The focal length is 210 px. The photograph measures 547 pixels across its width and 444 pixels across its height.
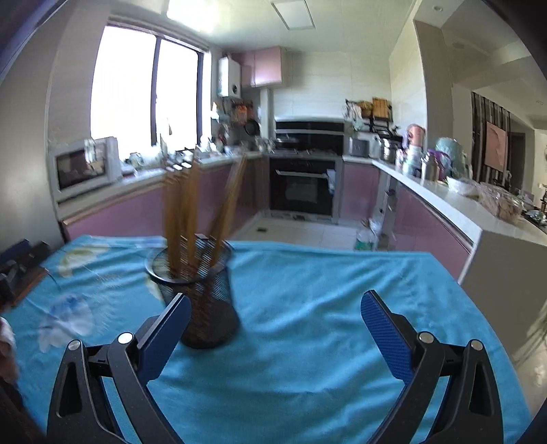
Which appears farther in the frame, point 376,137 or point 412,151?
point 376,137

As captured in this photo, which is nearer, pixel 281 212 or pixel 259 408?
pixel 259 408

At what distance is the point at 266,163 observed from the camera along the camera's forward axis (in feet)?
7.594

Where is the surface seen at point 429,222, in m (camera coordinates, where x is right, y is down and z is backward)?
(0.565, -0.051, -0.614)

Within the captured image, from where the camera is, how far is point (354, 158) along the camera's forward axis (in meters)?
2.031

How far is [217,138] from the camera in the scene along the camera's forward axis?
2.170 metres

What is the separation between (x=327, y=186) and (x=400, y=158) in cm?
91.1

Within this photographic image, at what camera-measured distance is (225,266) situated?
0.600 ft

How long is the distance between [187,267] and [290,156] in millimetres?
2217

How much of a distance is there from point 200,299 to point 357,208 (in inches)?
90.97

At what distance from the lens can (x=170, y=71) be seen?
1445 mm

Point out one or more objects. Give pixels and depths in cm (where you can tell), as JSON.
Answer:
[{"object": "mesh cup", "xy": [202, 294]}, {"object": "chopsticks", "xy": [190, 213], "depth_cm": 22.5}]

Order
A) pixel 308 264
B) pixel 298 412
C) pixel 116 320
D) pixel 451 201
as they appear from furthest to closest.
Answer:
pixel 451 201, pixel 308 264, pixel 116 320, pixel 298 412

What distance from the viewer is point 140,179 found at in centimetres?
85.1

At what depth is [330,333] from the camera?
21.9cm

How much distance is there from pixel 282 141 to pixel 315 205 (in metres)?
0.858

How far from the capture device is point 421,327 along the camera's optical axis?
0.670 ft

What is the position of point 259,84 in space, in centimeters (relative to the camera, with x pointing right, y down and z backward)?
(-18.8, -197.3, -219.9)
